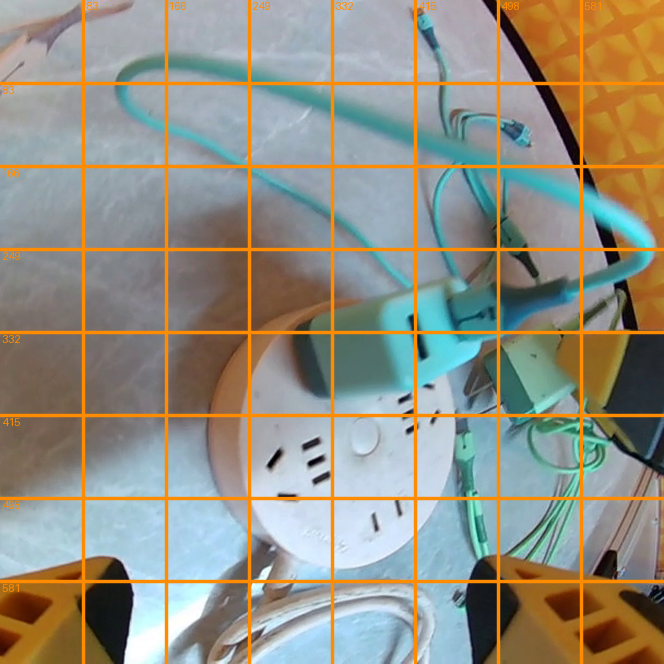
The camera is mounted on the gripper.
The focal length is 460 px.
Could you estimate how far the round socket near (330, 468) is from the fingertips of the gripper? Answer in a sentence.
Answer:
I estimate 6.7 centimeters.
